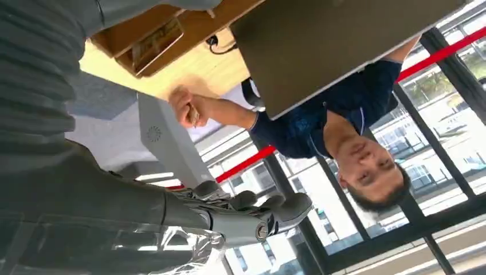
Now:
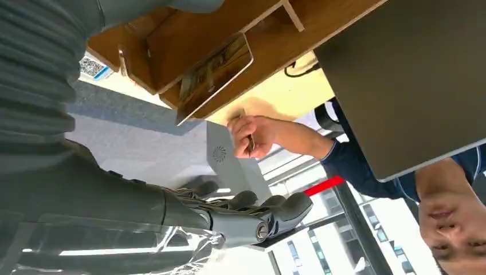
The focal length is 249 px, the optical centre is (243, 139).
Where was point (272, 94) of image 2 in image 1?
[202, 69]
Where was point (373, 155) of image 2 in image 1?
[268, 103]
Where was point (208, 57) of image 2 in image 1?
[152, 31]
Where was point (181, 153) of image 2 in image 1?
[111, 139]
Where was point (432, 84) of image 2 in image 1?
[301, 56]
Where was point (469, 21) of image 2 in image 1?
[320, 17]
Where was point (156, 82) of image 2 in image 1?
[113, 48]
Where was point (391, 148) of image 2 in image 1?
[278, 98]
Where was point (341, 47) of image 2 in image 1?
[250, 30]
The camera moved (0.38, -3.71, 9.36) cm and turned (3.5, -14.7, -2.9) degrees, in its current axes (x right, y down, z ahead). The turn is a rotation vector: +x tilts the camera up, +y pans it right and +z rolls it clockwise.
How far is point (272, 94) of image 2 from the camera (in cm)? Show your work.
In image 1: (202, 69)
Lens distortion: small
Without the rotation = (202, 69) rotated by (-3.5, 14.7, 2.9) degrees = (270, 85)
Disparity in y = 85 − 94 = -9 px, too small to triangulate
Depth ≈ 48.0 cm
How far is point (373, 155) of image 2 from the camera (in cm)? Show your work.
In image 1: (268, 103)
Lens distortion: small
Without the rotation = (268, 103) rotated by (-3.5, 14.7, 2.9) degrees = (337, 120)
Disparity in x = 337 − 373 = -36 px
Pixels from centre = 337 − 243 = 94 px
Depth = (focal length × move right − pixels from centre × move ahead) ÷ disparity = (249 × 0.38 − 94 × 9.36) ÷ (-36) = (94.62 − 879.84) ÷ (-36) = -785.22 ÷ (-36) = 21.8 cm
